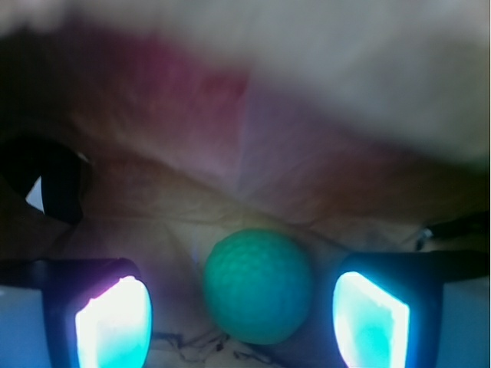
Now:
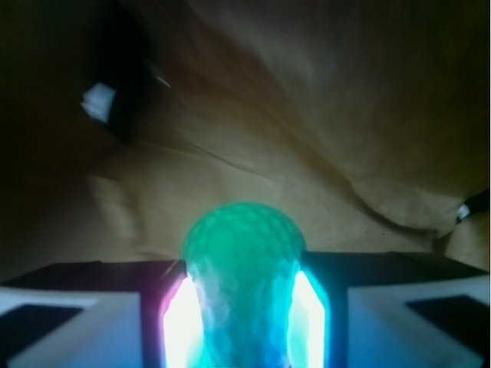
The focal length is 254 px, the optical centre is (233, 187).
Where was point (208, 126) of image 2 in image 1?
[149, 192]
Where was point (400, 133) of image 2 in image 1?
[337, 190]
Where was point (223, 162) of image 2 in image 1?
[175, 221]
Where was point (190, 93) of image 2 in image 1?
[120, 167]
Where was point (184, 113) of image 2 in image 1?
[121, 186]
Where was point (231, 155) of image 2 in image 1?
[181, 212]
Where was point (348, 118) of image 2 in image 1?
[277, 189]
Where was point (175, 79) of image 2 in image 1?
[98, 160]
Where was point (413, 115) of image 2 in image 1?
[346, 178]
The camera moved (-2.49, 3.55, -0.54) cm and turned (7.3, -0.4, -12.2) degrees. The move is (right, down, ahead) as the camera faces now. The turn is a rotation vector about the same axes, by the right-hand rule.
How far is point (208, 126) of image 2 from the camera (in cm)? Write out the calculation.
In image 1: (149, 192)
Lens distortion: small
Without the rotation = (149, 192) rotated by (-7.3, 0.4, 12.2) degrees = (148, 206)
Disparity in y = 206 - 126 = 80 px
Pixels from centre = 206 - 187 = 19 px
Depth = (focal length * move down - pixels from centre * move ahead) / disparity = (254 * 3.55 - 19 * (-0.54)) / 80 = (901.7 - (-10.26)) / 80 = 911.96 / 80 = 11.4 cm
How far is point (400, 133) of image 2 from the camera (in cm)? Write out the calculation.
In image 1: (337, 190)
Lens distortion: too large to triangulate
Depth by eye: about 8.2 cm
